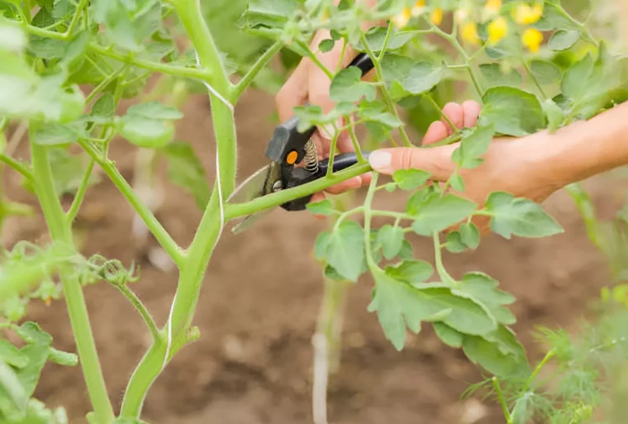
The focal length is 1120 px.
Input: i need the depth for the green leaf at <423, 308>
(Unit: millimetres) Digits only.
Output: 772
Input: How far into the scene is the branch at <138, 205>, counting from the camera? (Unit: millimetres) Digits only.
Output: 860
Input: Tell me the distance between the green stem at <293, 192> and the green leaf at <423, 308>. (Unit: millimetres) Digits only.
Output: 133
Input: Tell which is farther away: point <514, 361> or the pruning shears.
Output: pruning shears
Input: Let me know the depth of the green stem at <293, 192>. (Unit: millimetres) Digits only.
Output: 827
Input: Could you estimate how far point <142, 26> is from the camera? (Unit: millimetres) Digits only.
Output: 734
